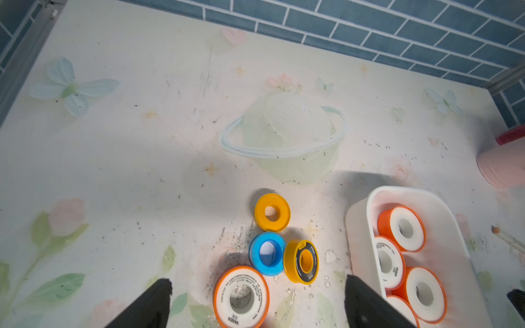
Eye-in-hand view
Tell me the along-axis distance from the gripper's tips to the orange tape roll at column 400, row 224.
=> around 19.2 cm
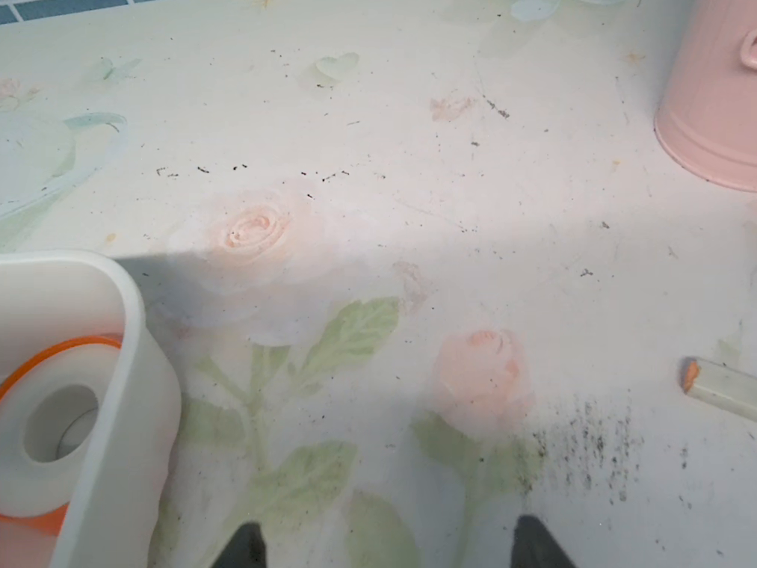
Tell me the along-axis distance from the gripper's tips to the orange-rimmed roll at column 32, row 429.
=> around 9.3 cm
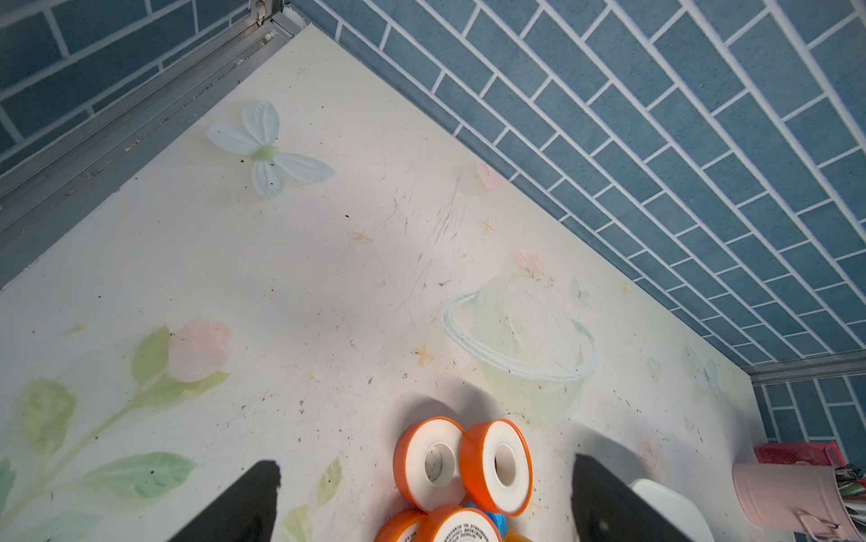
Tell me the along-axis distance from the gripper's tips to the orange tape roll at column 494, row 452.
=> around 11.8 cm
